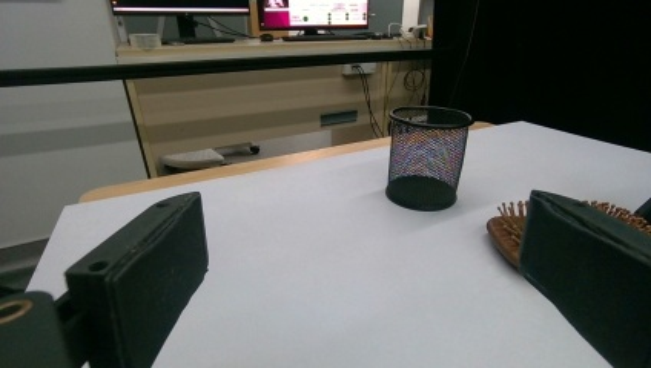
| distance the wooden paddle hairbrush seen at [505, 226] to the cup seen at [427, 126] | 12 cm |
| depth to the cup seen at [427, 126] | 33 cm |
| physical length of the cup seen at [427, 126] | 13 cm |
